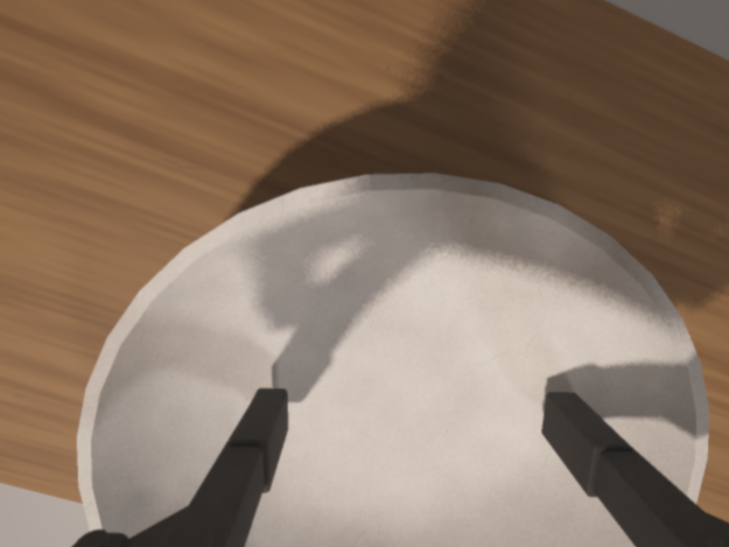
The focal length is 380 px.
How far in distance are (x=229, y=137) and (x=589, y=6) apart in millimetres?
102

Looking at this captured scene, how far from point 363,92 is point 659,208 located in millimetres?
94

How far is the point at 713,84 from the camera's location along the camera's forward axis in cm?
10.7

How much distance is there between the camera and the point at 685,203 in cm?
11.5

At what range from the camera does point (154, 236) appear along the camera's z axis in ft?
0.362

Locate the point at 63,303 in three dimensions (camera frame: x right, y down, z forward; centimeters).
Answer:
(-9.1, 0.9, 11.4)

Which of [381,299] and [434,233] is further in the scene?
[381,299]

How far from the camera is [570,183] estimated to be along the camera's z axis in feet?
0.366

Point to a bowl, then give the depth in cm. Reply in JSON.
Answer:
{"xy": [394, 372], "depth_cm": 12.0}

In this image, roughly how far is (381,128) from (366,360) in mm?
69

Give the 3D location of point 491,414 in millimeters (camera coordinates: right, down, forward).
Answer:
(42, 47, 125)

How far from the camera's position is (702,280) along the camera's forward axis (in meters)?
0.121

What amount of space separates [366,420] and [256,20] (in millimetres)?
120

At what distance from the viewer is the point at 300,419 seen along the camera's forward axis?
0.402 ft

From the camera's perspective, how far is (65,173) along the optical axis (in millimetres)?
105

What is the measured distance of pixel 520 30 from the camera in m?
0.101
